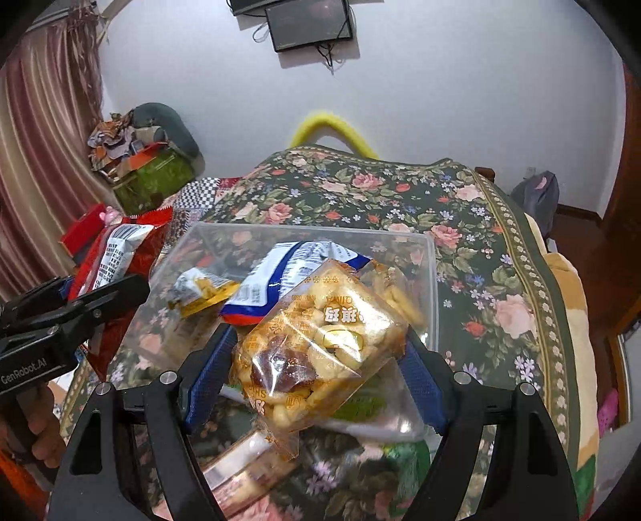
Estimate depth: pixel (321, 374).
8.7 cm
What's the range from the camera to pixel (428, 202)?
39.7 cm
depth check: pixel (416, 242) beyond pixel (220, 367)?
yes
Depth estimate for pixel (360, 354), please.
8.9 cm
Pixel (117, 317) and pixel (221, 135): which of them is farther from the lens?
pixel (221, 135)
